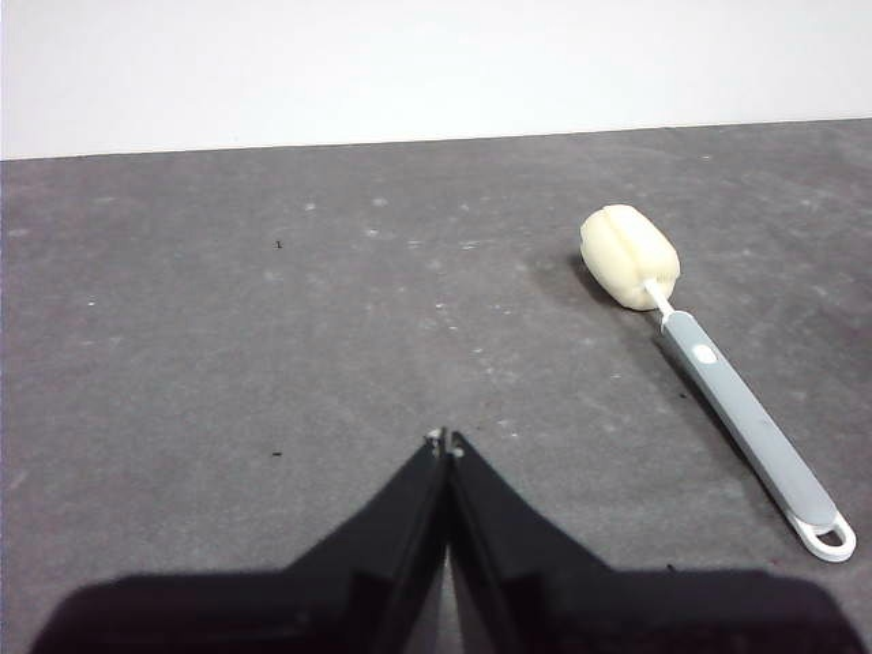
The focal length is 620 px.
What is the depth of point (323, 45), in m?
0.66
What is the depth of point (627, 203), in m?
0.59
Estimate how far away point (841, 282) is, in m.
0.46
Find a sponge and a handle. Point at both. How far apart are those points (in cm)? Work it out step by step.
Sponge: pixel (624, 251), depth ≈ 41.1 cm
Handle: pixel (804, 500), depth ≈ 26.3 cm
Offset across the image ≈ 12.9 cm
Depth offset = 41.1 − 26.3 = 14.8 cm
Total distance = √(offset across the image² + depth offset²) = √(12.9² + 14.8²) = 19.6 cm
